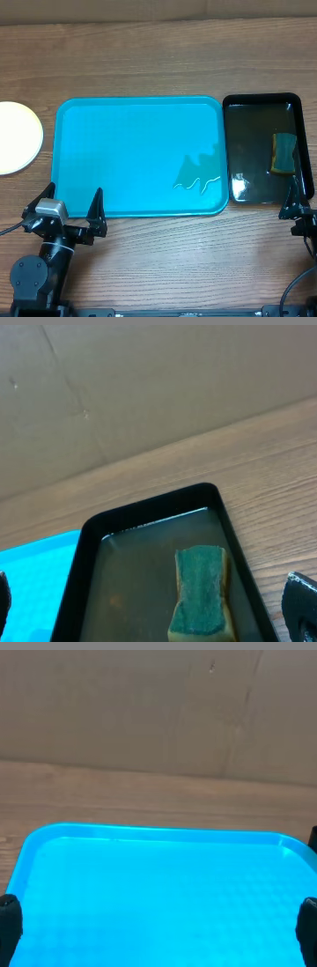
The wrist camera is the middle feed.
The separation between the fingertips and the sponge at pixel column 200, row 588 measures 0.179 m.
